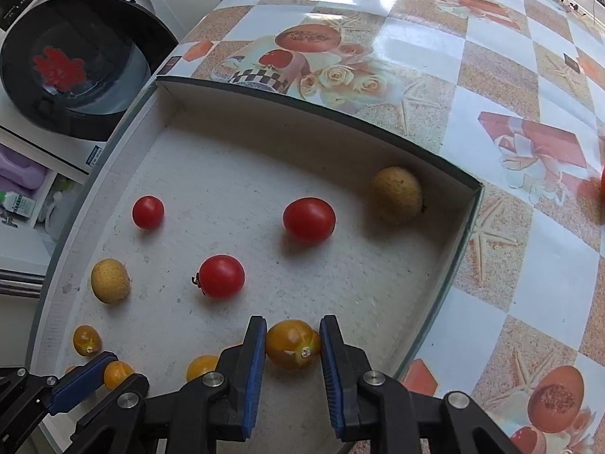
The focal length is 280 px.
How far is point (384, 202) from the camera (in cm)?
11.8
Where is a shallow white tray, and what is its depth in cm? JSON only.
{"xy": [390, 285], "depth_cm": 12.7}
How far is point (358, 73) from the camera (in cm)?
15.6
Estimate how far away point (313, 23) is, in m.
0.18
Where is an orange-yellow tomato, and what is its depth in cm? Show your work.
Position in the image: (292, 344)
Edges: (293, 319), (293, 370)
Span in pixels = 370 - 319 = 51 px
Real span ≈ 2.2 cm
Distance from the camera = focal length × real span / span in pixels = 280 × 2.2 / 51 = 12.1 cm
